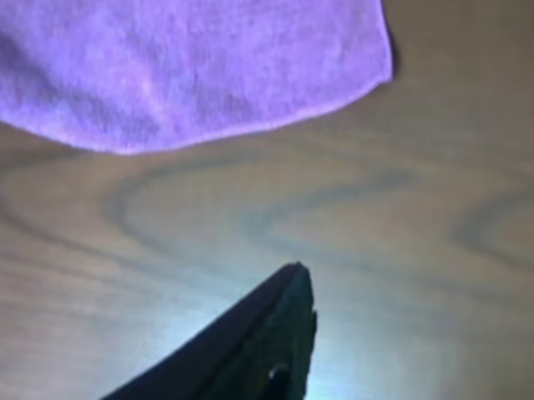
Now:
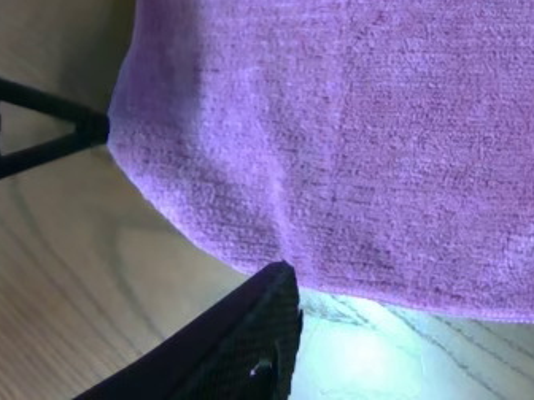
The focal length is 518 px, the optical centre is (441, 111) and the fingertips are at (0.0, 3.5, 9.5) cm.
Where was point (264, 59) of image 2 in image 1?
[111, 4]
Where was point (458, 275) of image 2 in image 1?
[297, 90]
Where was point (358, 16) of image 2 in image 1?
out of view
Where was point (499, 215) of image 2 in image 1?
[314, 47]
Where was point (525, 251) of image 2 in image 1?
[336, 62]
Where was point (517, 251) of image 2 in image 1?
[331, 63]
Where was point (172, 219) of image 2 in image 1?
[56, 133]
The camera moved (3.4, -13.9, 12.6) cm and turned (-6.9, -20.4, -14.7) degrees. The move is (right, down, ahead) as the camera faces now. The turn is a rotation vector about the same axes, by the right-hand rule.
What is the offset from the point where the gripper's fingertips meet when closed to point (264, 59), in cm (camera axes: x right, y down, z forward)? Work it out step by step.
In image 1: (111, 4)
Lens distortion: small
Without the rotation = (111, 4) rotated by (6.9, 20.4, 14.7) degrees = (361, -95)
Parallax in y = -95 - 59 = -154 px
Pixels from centre = -95 - 111 = -206 px
Depth = (focal length · move down - pixels from centre · move ahead) / parallax = (518 · (-13.9) - (-206) · 12.6) / (-154) = (-7200.2 - (-2595.6)) / (-154) = -4604.6 / (-154) = 29.9 cm
Right of the camera = (x - centre x) · depth / focal length = (264 - 441) · 29.9 / 518 = -10.2 cm
Down from the camera = (y - centre y) · depth / focal length = (59 - 111) · 29.9 / 518 = -3.0 cm
From the fingertips = (right, down, depth) - fingertips = (-10.2, -3.0, 29.9) - (0.0, 3.5, 9.5) = (-10.2, -6.5, 20.4) cm
Between the fingers? no
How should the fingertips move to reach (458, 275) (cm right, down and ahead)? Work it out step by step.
In image 1: (297, 90)
Lens distortion: small
Without the rotation = (297, 90) rotated by (6.9, 20.4, 14.7) degrees = (500, 17)
Parallax in y = 17 - 275 = -258 px
Pixels from centre = 17 - 111 = -94 px
Depth = (focal length · move down - pixels from centre · move ahead) / parallax = (518 · (-13.9) - (-94) · 12.6) / (-258) = (-7200.2 - (-1184.4)) / (-258) = -6015.8 / (-258) = 23.3 cm
Right of the camera = (x - centre x) · depth / focal length = (458 - 441) · 23.3 / 518 = 0.8 cm
Down from the camera = (y - centre y) · depth / focal length = (275 - 111) · 23.3 / 518 = 7.4 cm
From the fingertips = (right, down, depth) - fingertips = (0.8, 7.4, 23.3) - (0.0, 3.5, 9.5) = (0.8, 3.9, 13.8) cm
Between the fingers? no
